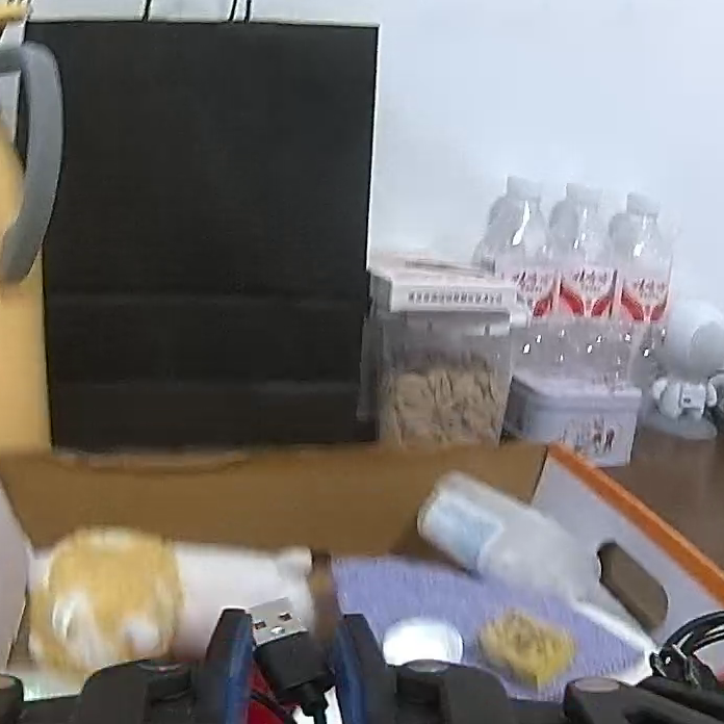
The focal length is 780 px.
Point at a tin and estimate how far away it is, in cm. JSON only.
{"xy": [570, 421], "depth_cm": 59.5}
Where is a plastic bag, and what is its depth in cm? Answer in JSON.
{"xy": [509, 540], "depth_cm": 36.2}
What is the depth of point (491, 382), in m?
0.580
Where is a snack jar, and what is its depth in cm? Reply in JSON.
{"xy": [441, 367], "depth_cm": 57.3}
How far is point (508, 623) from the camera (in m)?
0.278
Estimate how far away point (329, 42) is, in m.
0.487
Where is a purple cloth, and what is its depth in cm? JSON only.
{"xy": [427, 593], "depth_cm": 33.5}
